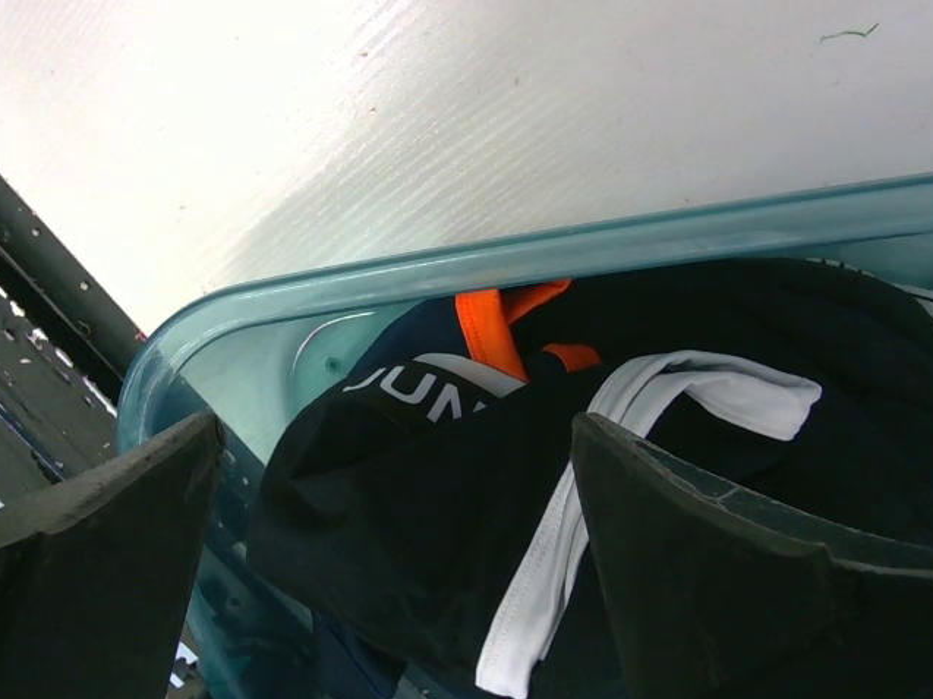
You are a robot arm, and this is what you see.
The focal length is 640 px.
In photo terms, if a rope tied to the teal bin @ column 262, row 343 is pulled rightwards, does the teal bin @ column 262, row 343 move away from the centre or toward the centre?
toward the centre

Sweeping sideways from the photo's centre, which direction gets you to the edge without ever passing the white cloth @ column 762, row 399, left or right?
left

Which side of centre, right or left, is the only one the part of the teal bin @ column 262, row 343 is present in?
left

